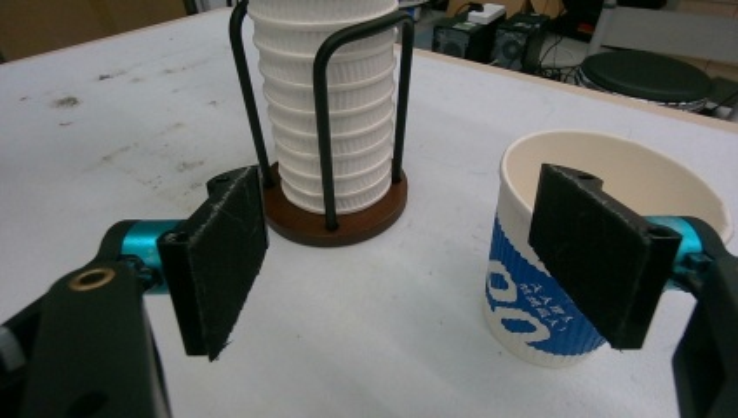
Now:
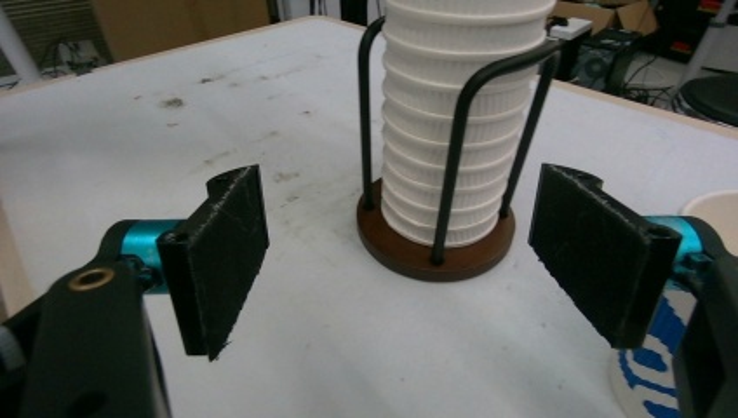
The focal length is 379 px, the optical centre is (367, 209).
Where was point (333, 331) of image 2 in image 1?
hidden
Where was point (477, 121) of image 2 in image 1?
[343, 87]
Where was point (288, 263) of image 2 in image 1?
hidden
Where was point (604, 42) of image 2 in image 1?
[517, 25]
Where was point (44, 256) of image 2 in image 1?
out of view
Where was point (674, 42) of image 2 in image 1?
[580, 24]
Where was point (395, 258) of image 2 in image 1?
[294, 229]
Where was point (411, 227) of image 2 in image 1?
[306, 197]
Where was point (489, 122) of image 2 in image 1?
[356, 88]
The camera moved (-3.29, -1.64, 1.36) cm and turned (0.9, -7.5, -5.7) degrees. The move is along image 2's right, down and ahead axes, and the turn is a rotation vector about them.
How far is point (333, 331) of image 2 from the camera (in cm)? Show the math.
In image 1: hidden, so can't triangulate
Depth ≈ 20.1 cm
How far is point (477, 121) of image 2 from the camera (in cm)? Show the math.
In image 1: (343, 87)
Lens distortion: small
Corrected for the turn = (343, 87) rotated by (-0.9, 7.5, 5.7) degrees = (405, 94)
Parallax in x = 405 - 477 = -72 px
Pixels from centre = 405 - 367 = 38 px
Depth = (focal length * move right - pixels from centre * move ahead) / parallax = (379 * (-3.29) - 38 * 1.36) / (-72) = (-1246.91 - 51.68) / (-72) = -1298.59 / (-72) = 18.0 cm
